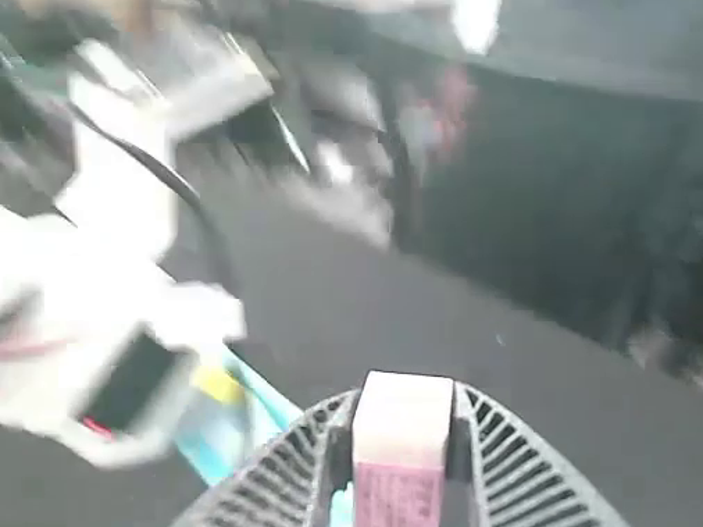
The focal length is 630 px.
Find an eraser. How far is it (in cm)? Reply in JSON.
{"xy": [399, 495], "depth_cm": 12.5}
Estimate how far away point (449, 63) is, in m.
0.765
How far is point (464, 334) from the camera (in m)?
0.548
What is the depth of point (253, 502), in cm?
9.2
